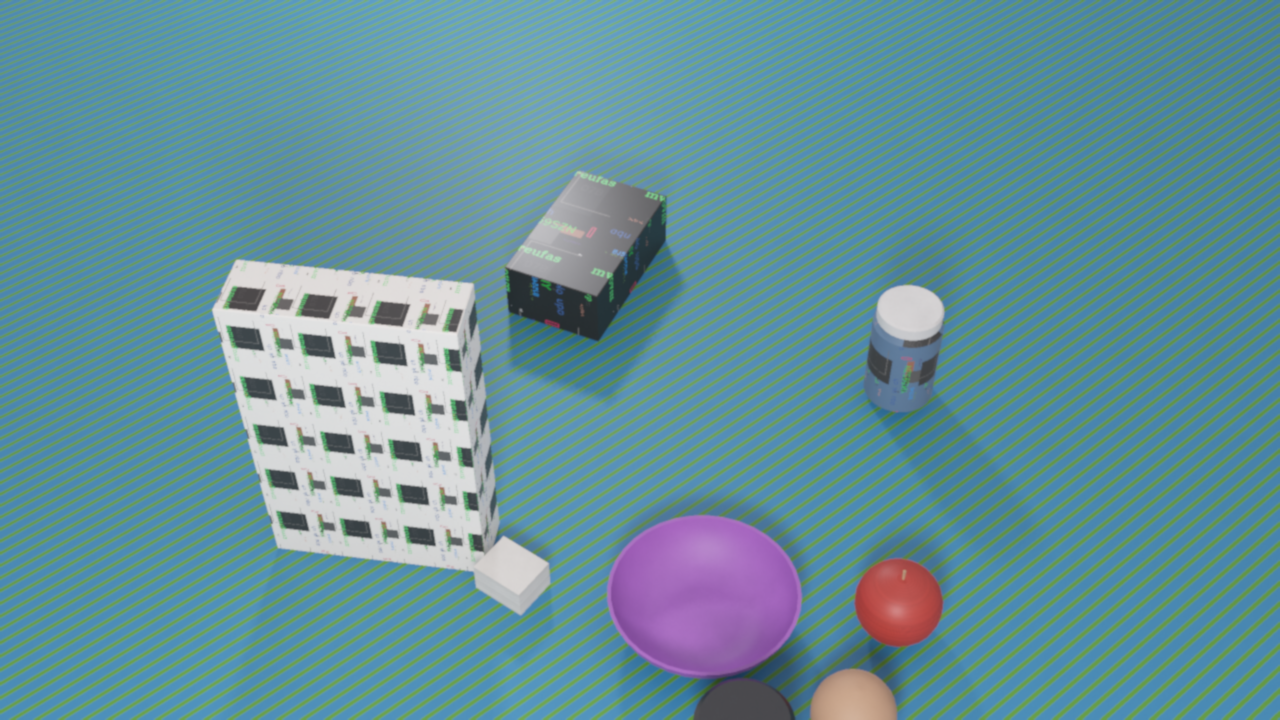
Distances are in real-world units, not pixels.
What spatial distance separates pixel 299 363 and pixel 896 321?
1.747ft

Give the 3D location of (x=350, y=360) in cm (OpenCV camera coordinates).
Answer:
(-21.7, 0.0, 119.3)

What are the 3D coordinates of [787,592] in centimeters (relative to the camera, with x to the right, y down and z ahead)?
(12.2, 19.3, 131.8)

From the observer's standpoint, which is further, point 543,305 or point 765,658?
point 543,305

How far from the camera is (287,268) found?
1.21 metres

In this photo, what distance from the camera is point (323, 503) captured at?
1328 millimetres

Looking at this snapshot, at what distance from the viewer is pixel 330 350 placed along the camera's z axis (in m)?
1.19

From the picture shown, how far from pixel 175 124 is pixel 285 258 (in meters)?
0.28

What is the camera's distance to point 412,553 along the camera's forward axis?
4.465ft

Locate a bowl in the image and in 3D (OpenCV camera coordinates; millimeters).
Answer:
(704, 596), at (54, 200, 1344)

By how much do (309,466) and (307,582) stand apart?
123 millimetres

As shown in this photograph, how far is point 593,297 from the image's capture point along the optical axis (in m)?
1.52

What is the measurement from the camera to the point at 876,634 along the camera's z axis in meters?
1.29

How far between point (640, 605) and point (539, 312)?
14.13 inches

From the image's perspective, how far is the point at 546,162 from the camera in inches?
68.89

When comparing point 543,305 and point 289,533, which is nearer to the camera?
point 289,533

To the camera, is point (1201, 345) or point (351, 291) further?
point (1201, 345)

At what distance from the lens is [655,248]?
163.4 cm
